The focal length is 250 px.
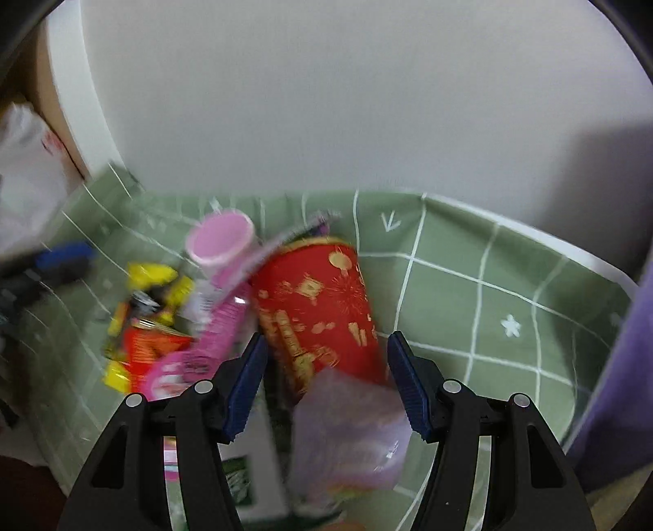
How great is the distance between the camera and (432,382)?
0.079 m

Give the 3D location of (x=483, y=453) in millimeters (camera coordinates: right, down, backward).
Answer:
(80, 95, -88)

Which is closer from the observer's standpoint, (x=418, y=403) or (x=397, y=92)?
(x=418, y=403)

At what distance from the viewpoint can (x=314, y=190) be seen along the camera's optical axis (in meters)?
0.176

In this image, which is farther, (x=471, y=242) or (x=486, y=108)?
(x=471, y=242)

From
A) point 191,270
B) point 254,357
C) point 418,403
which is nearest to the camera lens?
point 418,403

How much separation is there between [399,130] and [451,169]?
0.119ft

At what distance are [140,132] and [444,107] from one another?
1.002ft

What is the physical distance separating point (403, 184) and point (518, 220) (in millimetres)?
77

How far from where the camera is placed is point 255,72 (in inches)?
4.67

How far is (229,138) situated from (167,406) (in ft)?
0.606

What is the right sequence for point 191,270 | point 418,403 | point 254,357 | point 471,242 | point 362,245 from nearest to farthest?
1. point 418,403
2. point 254,357
3. point 471,242
4. point 362,245
5. point 191,270

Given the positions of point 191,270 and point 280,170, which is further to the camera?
point 191,270

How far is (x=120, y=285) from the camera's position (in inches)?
7.97

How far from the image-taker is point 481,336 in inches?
4.54

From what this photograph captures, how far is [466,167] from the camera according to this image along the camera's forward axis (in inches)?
4.60

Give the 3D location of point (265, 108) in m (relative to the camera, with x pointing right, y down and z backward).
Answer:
(-0.044, -0.109, -0.138)

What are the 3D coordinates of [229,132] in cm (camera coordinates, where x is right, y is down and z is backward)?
(-8.0, -10.9, -16.2)

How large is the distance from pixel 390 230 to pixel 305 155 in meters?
0.076

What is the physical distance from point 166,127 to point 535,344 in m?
0.342

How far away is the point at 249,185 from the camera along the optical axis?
0.198m

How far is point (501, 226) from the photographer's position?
0.368 feet

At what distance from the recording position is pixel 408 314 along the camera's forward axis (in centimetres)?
13.3
